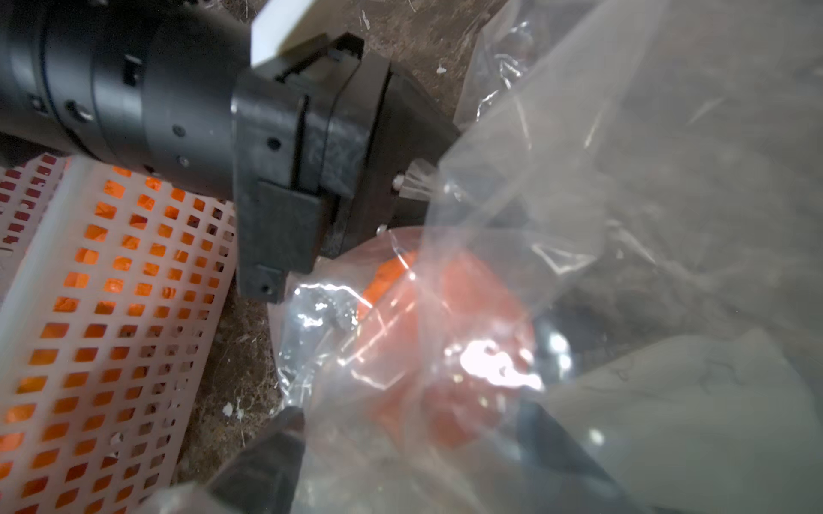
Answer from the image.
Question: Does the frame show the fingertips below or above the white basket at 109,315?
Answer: Below.

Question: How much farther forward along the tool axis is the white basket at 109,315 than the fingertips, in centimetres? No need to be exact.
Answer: 5 cm.

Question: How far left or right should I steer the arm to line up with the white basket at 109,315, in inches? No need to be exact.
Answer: Left by 6 in.

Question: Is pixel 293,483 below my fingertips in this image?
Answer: Yes.

